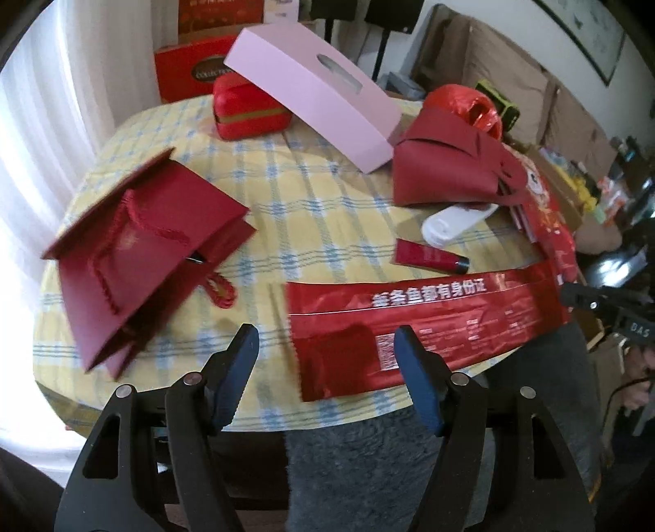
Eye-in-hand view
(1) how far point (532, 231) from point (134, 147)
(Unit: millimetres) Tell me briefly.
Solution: Roughly 452 millimeters in a straight line.
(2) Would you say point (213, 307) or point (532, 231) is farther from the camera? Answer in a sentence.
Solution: Point (532, 231) is deeper.
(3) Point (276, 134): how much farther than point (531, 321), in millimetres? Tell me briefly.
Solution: Looks like 97 millimeters.
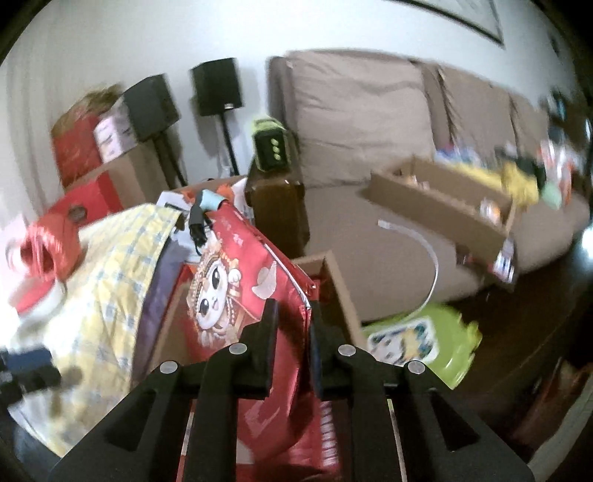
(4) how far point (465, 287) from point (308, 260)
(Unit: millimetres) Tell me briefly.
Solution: Roughly 379 millimeters in a straight line.
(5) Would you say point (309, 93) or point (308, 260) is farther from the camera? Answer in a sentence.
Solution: Point (309, 93) is deeper.
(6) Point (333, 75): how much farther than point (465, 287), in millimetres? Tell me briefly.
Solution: Looks like 202 millimeters.
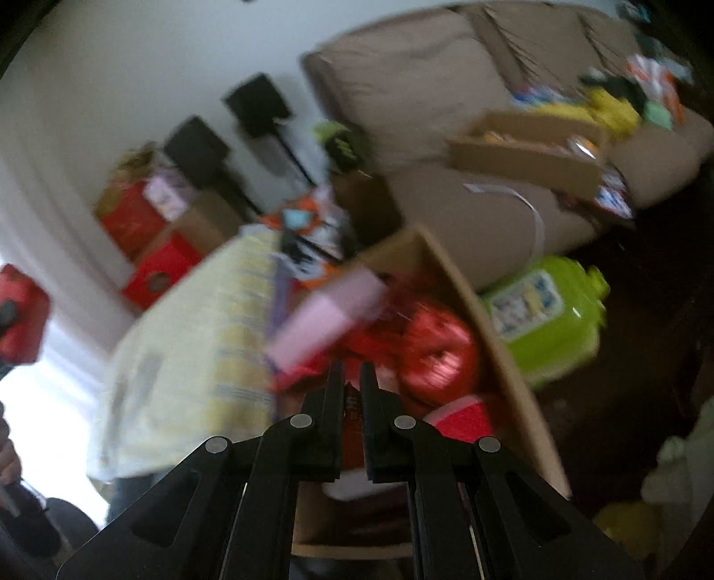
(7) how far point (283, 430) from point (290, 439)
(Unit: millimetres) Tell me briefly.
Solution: Roughly 4 millimeters in a straight line.
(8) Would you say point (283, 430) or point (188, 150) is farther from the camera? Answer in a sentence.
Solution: Point (188, 150) is deeper.
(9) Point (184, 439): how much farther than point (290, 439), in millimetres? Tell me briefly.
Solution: Looks like 139 millimeters.
